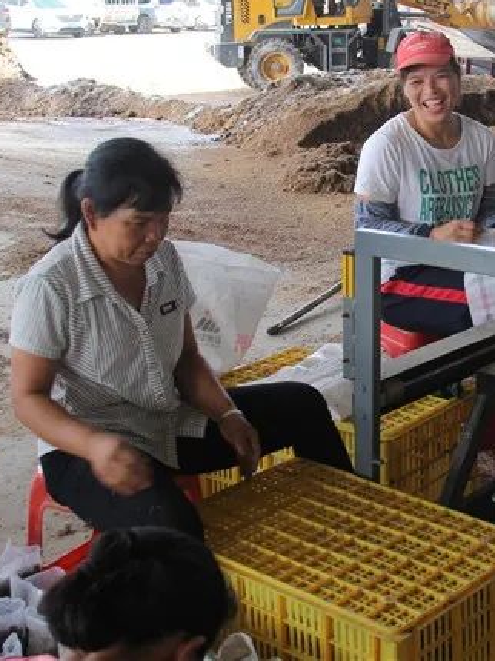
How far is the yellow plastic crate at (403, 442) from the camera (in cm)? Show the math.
Edges: (338, 425), (465, 424)
Physical size ≈ 32.4 cm
Size in pixels = √((465 - 338)² + (425 - 424)²) = 127 px
Focal length ≈ 1090 px
Distance from the camera = focal length · physical size / size in pixels = 1090 · 32.4 / 127 = 278.1 cm
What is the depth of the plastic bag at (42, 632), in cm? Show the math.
Edges: (36, 609), (44, 654)
Physical size ≈ 8.8 cm
Size in pixels = √((44 - 36)² + (654 - 609)²) = 46 px
Distance from the camera = focal length · physical size / size in pixels = 1090 · 8.8 / 46 = 208.5 cm
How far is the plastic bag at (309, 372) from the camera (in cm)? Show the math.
Edges: (246, 384), (351, 384)
Physical size ≈ 29.6 cm
Size in pixels = 351 - 246 = 105 px
Distance from the camera = focal length · physical size / size in pixels = 1090 · 29.6 / 105 = 307.3 cm
